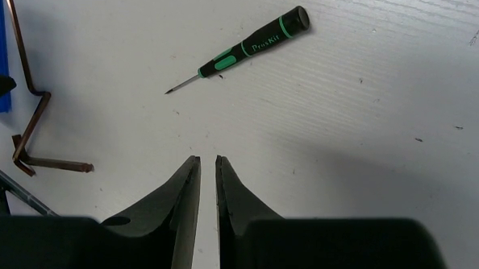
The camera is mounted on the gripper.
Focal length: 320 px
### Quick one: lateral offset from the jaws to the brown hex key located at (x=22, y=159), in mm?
298mm left

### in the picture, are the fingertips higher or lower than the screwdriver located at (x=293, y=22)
Lower

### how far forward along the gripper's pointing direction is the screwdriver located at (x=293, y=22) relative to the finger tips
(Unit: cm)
About 10.2cm

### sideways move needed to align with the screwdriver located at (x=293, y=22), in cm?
5.3cm right

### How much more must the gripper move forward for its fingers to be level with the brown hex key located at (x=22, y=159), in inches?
About 7.2in

